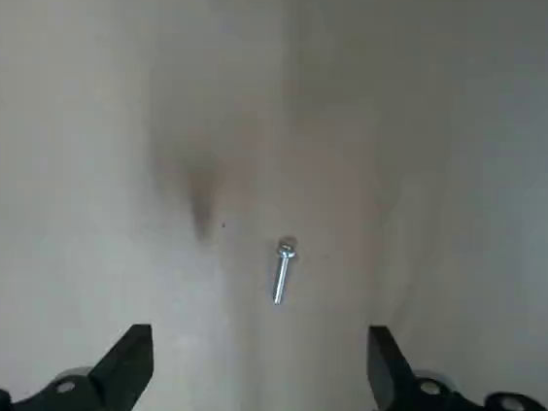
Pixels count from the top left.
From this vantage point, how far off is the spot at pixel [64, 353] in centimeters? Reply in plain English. About 21.9cm from the camera.
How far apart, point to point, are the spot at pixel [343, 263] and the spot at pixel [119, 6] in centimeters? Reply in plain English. My estimate is 15.8cm.
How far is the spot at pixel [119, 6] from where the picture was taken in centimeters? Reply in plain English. Roughly 16.2cm.
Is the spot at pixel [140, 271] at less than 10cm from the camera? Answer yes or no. no
